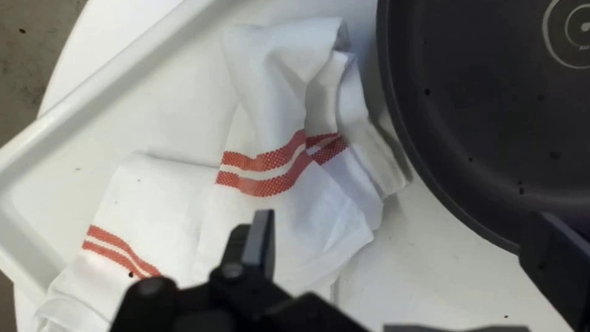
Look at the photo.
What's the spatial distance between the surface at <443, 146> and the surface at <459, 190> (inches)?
around 1.3 inches
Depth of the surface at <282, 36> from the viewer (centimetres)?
around 26.2 centimetres
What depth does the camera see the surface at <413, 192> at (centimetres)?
around 34.5 centimetres
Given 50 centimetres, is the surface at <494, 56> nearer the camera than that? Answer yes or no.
yes
